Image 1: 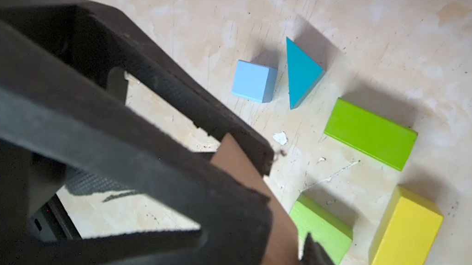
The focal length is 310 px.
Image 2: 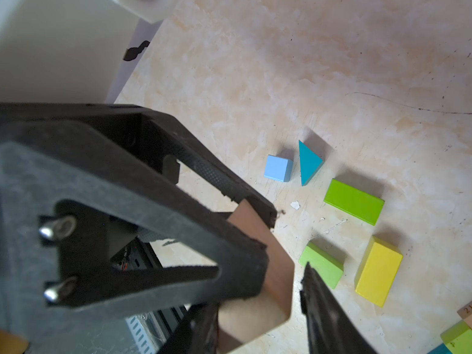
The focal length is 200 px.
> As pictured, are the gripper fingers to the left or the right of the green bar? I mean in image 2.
left
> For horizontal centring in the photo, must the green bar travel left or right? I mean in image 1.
left
